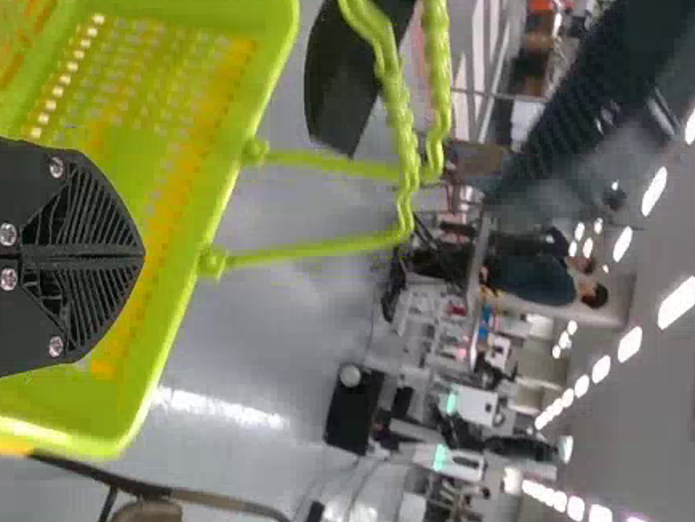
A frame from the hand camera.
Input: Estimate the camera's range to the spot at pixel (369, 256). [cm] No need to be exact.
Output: 459 cm
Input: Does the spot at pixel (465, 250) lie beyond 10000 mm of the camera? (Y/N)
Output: N
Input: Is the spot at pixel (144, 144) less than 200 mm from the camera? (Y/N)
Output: N
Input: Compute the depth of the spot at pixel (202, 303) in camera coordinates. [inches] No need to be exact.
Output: 93 in
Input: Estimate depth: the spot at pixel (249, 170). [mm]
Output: 2520 mm
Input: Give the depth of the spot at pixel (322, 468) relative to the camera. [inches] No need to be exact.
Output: 177 in
